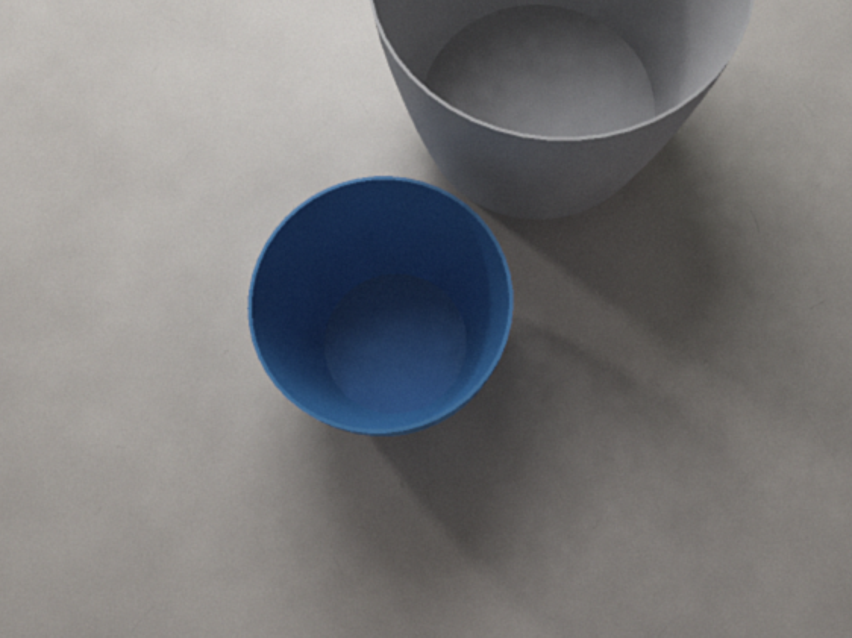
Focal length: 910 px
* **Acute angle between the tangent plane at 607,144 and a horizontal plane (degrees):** 88
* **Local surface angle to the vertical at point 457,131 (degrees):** 4
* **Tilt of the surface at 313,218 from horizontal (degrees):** 86
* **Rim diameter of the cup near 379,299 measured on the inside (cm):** 8.9
